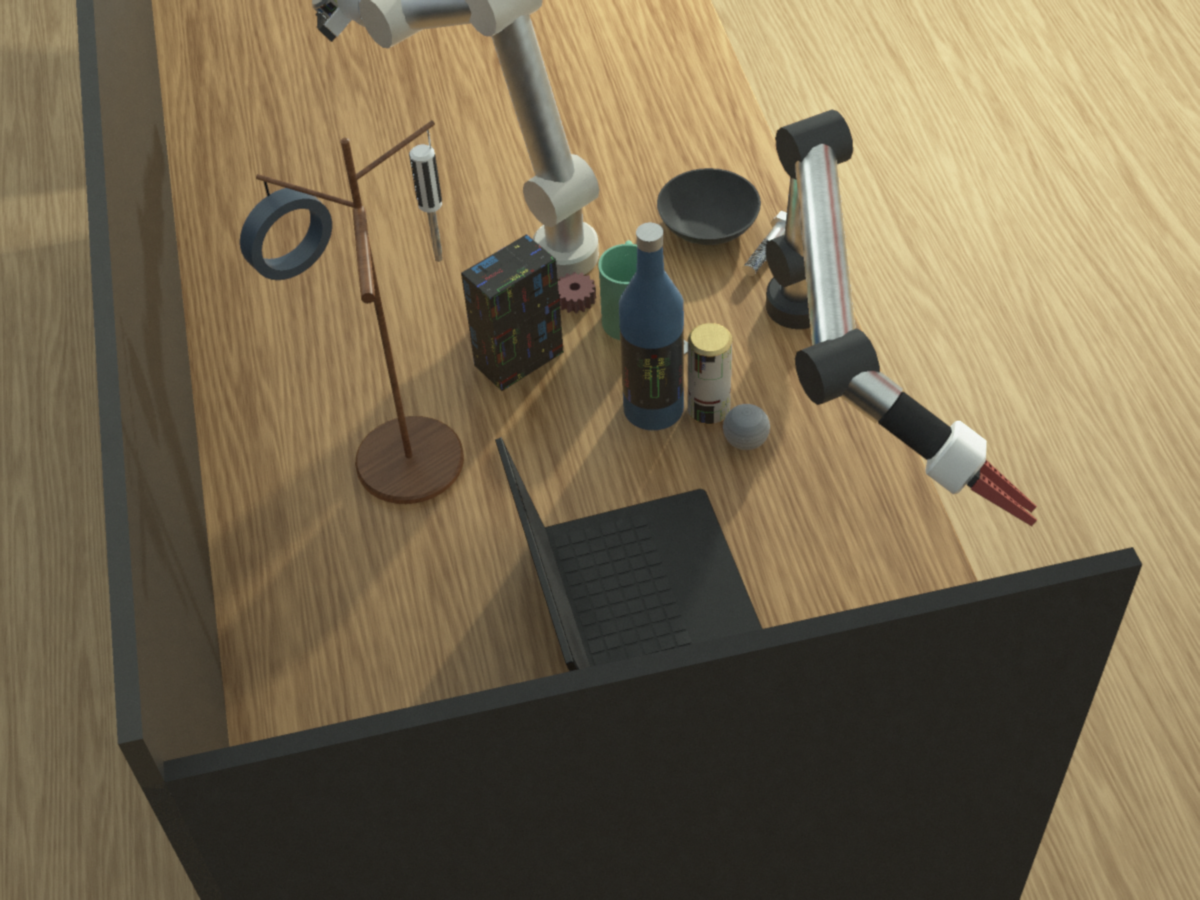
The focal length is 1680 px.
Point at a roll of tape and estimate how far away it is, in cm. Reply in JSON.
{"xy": [264, 221], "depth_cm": 175.6}
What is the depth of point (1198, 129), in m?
3.514
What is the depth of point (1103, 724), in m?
2.638
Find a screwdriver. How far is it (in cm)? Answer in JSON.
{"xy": [427, 190], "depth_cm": 177.5}
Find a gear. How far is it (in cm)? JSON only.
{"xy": [576, 292], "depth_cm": 220.4}
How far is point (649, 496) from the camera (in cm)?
201.4
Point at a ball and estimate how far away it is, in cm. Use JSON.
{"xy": [746, 427], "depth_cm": 201.1}
